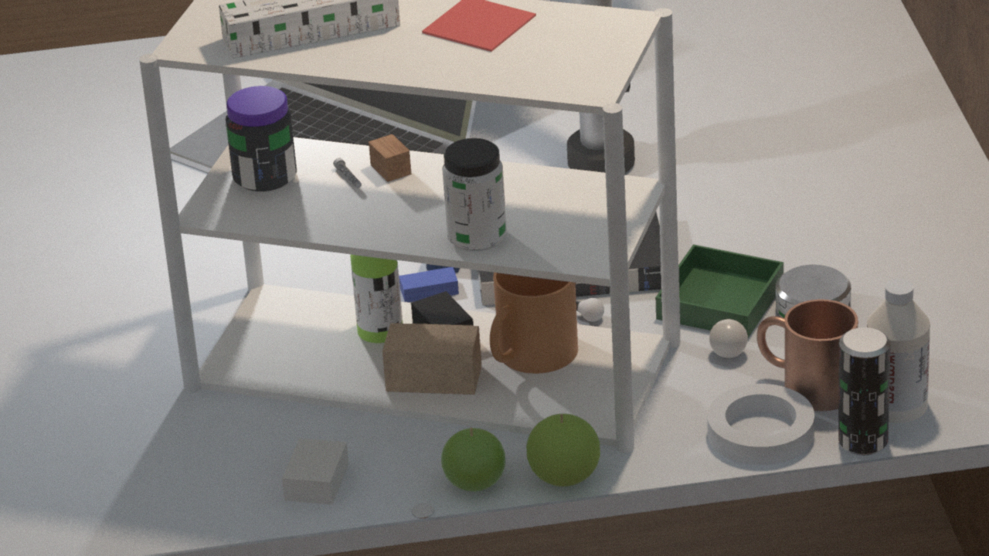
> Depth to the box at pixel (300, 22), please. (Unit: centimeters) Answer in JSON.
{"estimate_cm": 317}
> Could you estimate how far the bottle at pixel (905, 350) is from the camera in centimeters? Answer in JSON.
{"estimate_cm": 323}
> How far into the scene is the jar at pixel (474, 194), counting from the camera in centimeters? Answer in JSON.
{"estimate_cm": 317}
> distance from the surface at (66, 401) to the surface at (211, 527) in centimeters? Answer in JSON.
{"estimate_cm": 30}
